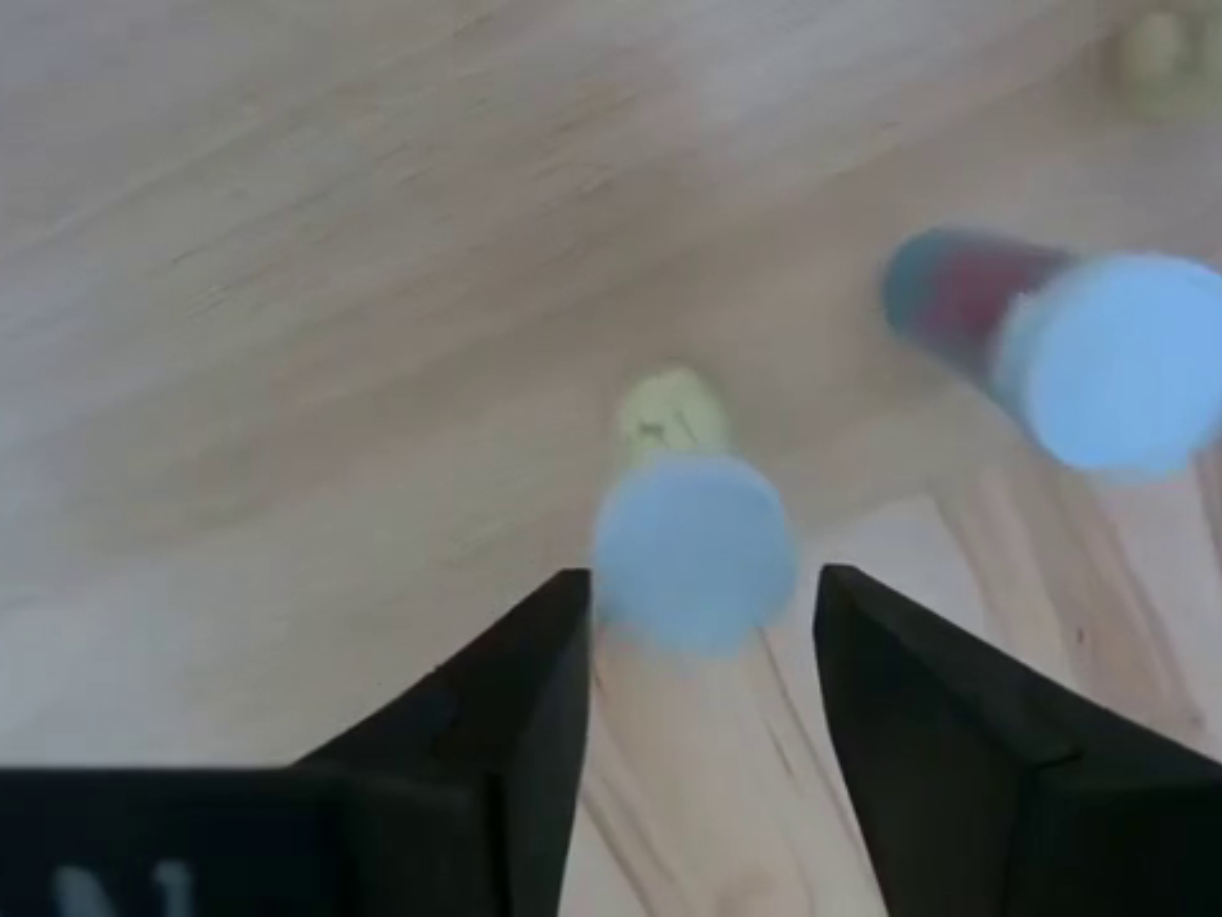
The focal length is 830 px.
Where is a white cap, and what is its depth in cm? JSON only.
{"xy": [1129, 342], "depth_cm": 9.0}
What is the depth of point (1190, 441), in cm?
9.5
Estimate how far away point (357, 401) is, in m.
0.155
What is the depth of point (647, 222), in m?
0.144
